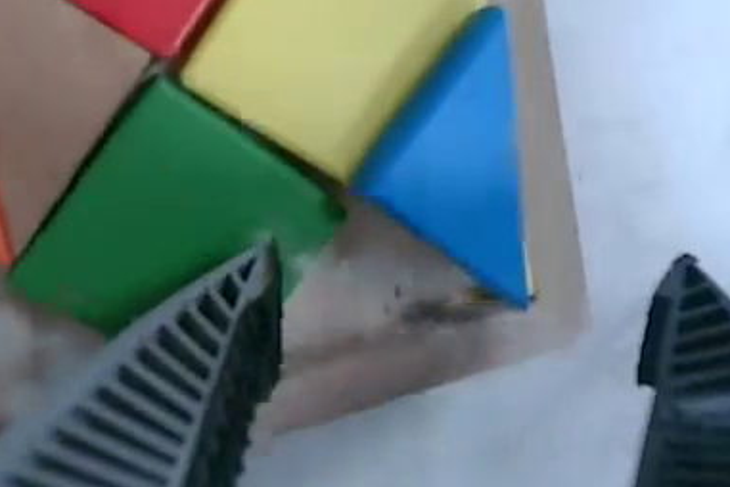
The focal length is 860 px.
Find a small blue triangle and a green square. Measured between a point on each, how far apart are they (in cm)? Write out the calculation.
Small blue triangle: pixel (458, 160), depth: about 13.1 cm
Green square: pixel (169, 213), depth: about 12.6 cm
Offset in the image plane: about 4.4 cm
Depth offset = 13.1 - 12.6 = 0.5 cm
Straight-line distance = sqrt(offset in the image plane^2 + depth offset^2) = sqrt(4.4^2 + 0.5^2) = 4.4 cm
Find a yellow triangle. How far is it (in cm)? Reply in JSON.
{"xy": [334, 23], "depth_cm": 12.9}
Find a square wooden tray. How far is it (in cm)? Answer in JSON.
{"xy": [535, 43], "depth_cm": 13.9}
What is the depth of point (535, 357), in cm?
15.4
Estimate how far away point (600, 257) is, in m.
0.155
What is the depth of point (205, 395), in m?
0.096
